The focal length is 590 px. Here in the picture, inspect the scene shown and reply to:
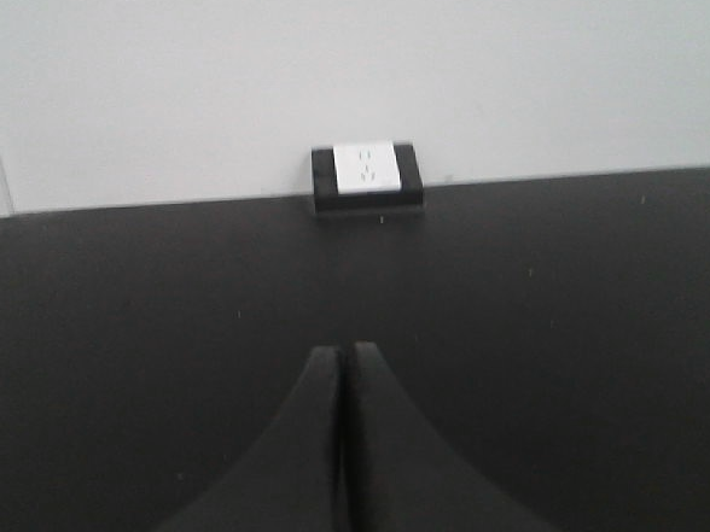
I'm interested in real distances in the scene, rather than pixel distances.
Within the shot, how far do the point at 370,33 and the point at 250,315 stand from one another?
0.435 metres

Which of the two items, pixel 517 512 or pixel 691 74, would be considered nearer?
pixel 517 512

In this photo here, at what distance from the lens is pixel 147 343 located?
1.727ft

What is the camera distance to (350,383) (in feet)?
0.332

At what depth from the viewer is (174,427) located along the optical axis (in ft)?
1.405

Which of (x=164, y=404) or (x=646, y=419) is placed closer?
(x=646, y=419)

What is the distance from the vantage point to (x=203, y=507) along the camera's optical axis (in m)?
0.068

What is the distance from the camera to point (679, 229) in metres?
0.705

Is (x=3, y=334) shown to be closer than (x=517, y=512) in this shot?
No

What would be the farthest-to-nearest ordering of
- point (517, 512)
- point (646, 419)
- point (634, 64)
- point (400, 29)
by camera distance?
point (634, 64) → point (400, 29) → point (646, 419) → point (517, 512)

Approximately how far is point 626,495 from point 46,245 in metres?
0.669

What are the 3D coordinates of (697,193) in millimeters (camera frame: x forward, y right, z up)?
(809, 458, 98)

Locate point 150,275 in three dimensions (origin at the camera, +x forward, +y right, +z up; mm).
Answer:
(646, -222, -10)

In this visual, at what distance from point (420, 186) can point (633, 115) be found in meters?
0.346

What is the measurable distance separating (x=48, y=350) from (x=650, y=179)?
0.805 meters

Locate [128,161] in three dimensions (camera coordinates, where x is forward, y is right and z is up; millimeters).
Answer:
(822, -315, 147)

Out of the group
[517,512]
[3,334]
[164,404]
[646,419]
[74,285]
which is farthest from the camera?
[74,285]

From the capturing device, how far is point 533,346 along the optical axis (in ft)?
1.642

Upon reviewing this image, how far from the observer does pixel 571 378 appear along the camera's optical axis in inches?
18.18

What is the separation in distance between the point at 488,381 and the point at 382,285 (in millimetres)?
176

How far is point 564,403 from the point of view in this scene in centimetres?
43.6

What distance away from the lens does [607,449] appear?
0.395 m

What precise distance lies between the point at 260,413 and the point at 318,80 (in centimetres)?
51.1
